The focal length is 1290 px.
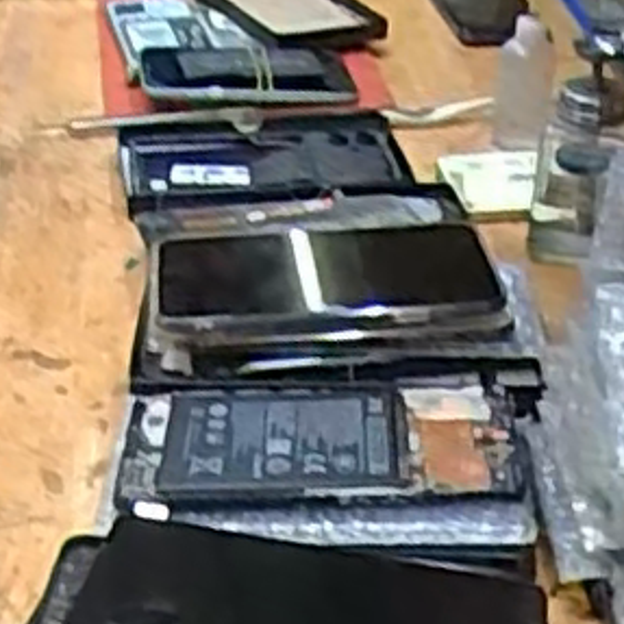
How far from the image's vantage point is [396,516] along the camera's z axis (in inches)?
19.63

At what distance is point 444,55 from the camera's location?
0.961 meters

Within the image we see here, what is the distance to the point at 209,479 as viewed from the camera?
509mm

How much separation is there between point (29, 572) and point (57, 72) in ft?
1.555

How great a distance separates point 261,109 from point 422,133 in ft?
0.356

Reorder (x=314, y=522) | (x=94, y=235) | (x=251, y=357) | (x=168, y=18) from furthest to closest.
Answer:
1. (x=168, y=18)
2. (x=94, y=235)
3. (x=251, y=357)
4. (x=314, y=522)

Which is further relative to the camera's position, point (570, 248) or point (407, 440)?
point (570, 248)

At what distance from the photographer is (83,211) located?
0.745m

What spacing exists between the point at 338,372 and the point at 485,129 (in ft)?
1.093

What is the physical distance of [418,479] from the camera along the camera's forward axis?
0.512m

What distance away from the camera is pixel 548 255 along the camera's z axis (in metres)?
0.741

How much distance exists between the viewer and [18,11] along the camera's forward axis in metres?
0.988

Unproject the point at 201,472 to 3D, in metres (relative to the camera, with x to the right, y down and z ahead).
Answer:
(-0.044, 0.064, 0.513)

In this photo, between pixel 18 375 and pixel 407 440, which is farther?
pixel 18 375

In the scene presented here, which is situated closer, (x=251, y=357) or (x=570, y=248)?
(x=251, y=357)

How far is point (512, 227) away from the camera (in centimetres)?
76.1

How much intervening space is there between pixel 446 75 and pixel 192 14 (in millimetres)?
197

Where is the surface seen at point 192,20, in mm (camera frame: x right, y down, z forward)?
(-88, -215, 952)

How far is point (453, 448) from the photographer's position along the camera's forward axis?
531 mm

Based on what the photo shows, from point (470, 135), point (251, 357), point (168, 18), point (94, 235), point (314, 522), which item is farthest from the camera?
point (168, 18)

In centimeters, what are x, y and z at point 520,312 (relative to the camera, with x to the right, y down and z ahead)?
(9.7, 0.0, 60.2)

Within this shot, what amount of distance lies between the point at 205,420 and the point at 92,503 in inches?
2.33

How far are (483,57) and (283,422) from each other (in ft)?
1.622
